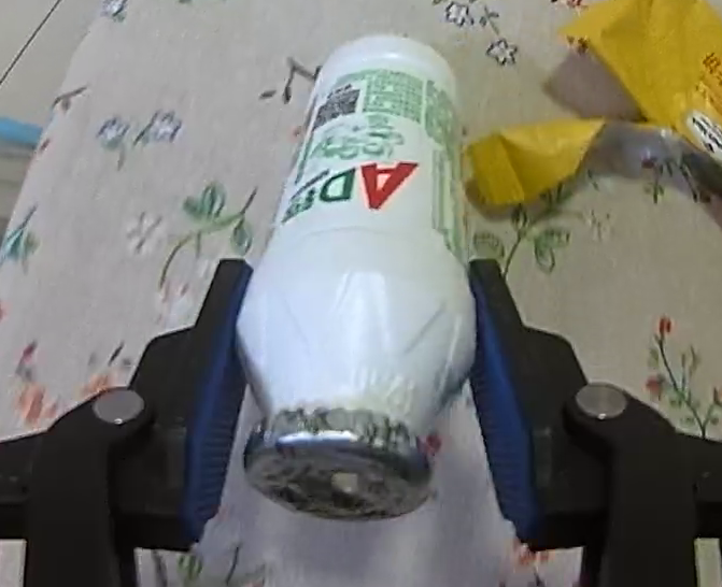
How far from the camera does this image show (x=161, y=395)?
0.088 m

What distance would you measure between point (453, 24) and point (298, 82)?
0.053 metres

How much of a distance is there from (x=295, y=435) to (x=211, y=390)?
0.044 feet

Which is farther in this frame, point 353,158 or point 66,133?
point 66,133

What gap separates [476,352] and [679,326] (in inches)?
4.35

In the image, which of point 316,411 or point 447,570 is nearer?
point 316,411

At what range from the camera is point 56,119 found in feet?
0.578

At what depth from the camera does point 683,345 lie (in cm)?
18.4

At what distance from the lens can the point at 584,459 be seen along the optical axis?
0.080 metres

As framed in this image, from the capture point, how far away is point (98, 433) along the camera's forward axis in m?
0.078

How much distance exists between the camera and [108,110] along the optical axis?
17.7 cm

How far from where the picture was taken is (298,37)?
0.186 m

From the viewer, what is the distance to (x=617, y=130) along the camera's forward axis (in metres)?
0.194

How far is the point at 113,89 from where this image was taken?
7.04 inches

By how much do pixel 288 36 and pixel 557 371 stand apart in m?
0.139

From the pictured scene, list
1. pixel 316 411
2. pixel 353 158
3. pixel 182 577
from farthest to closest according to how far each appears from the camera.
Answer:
pixel 182 577
pixel 353 158
pixel 316 411

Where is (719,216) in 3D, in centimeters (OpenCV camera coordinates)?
(11.7, -1.9, 19.5)

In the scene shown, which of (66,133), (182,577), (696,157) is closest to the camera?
(182,577)

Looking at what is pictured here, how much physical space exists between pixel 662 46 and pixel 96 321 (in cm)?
18.8

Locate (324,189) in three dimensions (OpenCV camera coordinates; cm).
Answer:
(-0.6, -1.8, 11.2)

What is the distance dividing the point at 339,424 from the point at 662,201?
15.0cm

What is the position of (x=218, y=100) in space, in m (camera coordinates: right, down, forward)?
(-0.041, -0.054, 0.181)

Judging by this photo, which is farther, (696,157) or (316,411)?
(696,157)
